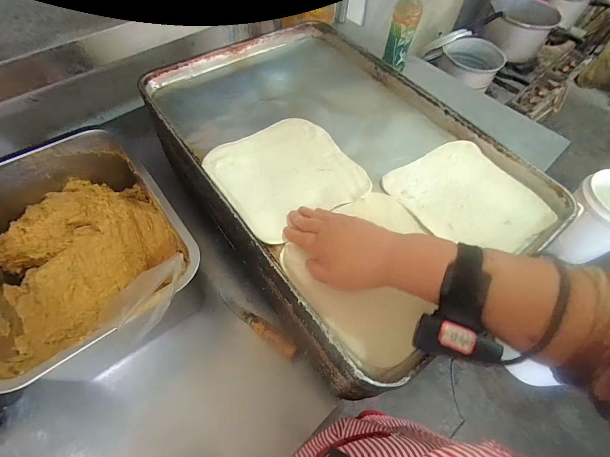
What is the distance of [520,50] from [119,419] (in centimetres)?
206.1

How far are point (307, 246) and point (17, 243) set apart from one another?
43.1cm

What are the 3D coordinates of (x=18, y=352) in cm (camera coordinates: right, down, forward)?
(-35.9, 15.5, 39.4)

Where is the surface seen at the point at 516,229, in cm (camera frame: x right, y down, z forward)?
(29.2, 0.2, 43.3)

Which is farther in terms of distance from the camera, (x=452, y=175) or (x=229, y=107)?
(x=229, y=107)

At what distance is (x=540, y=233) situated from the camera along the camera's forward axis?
431mm

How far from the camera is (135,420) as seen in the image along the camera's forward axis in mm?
460

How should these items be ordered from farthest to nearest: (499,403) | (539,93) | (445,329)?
1. (539,93)
2. (499,403)
3. (445,329)

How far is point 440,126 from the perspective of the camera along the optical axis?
1.781ft

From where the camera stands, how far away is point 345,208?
0.43 metres

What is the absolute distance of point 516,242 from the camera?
42.4 centimetres

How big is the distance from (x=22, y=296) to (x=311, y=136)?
0.48 meters

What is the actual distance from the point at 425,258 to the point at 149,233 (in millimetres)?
446

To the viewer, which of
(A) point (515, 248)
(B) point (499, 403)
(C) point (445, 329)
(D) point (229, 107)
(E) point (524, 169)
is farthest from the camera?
(B) point (499, 403)

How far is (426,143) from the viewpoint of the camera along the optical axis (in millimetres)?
520

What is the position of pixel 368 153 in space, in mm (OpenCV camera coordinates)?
(104, -123, 517)

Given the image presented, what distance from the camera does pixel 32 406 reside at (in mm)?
439

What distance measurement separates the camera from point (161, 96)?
54.2 centimetres

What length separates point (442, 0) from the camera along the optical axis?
1451 mm

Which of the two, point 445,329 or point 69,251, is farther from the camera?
point 69,251

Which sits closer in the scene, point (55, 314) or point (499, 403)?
point (55, 314)

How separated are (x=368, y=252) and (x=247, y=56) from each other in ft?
1.67

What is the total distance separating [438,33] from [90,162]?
1688mm
